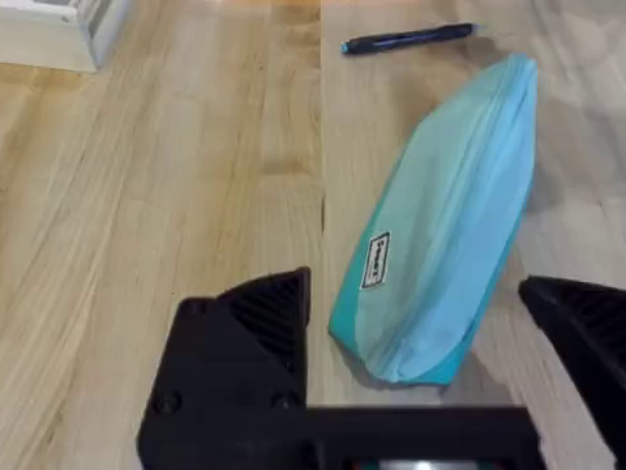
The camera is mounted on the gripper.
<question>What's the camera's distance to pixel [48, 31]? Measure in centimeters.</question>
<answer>Depth: 35.6 cm.</answer>
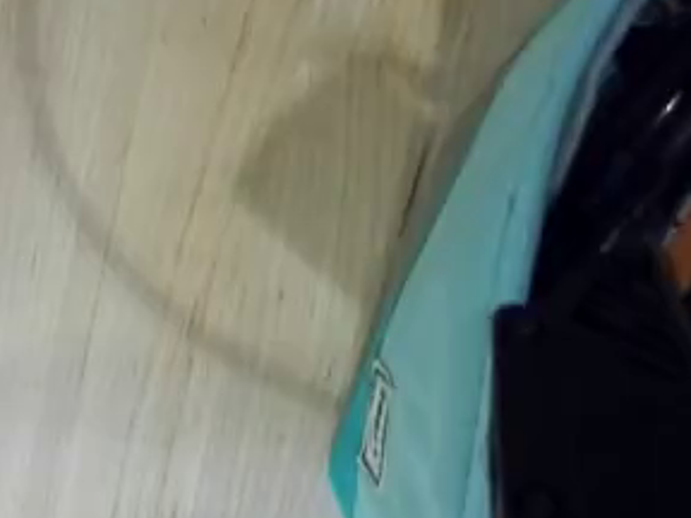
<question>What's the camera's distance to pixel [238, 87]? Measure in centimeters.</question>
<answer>Depth: 29.2 cm.</answer>
